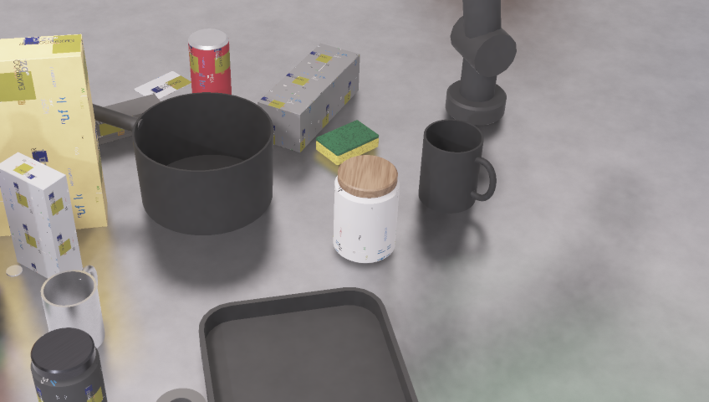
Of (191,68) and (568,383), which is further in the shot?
(191,68)

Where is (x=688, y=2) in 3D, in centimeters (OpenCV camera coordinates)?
(68.1, -40.5, 205.7)

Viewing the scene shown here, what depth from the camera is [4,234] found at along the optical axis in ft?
4.65

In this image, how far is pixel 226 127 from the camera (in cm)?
154.9

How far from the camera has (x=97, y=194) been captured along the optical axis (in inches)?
55.31

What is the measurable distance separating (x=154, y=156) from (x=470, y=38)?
528mm

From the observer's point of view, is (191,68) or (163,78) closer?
(191,68)

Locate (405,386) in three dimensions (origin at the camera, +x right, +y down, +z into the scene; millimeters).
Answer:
(60, 220, 1200)

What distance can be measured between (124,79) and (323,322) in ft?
2.25

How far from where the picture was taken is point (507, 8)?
2.01 meters

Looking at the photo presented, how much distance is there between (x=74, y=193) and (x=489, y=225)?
0.59 metres

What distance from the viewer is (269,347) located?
1265 mm

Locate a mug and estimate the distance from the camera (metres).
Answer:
(72, 293), 1.265 metres

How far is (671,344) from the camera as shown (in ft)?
4.25

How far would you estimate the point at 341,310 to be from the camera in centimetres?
132.1

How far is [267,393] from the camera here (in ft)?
3.96

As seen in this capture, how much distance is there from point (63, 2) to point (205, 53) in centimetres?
50.6
